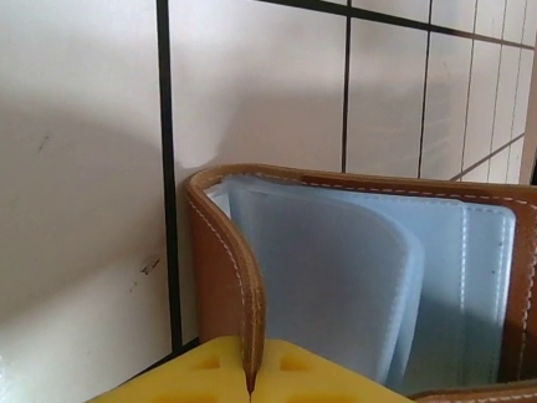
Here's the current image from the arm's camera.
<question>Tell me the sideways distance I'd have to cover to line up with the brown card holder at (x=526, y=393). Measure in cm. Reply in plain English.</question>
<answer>It comes to 6.1 cm to the right.</answer>
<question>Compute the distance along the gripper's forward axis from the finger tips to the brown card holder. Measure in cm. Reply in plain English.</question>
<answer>About 0.7 cm along the axis.</answer>
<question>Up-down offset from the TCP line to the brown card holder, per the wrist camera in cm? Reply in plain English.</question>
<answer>About 1.6 cm down.</answer>
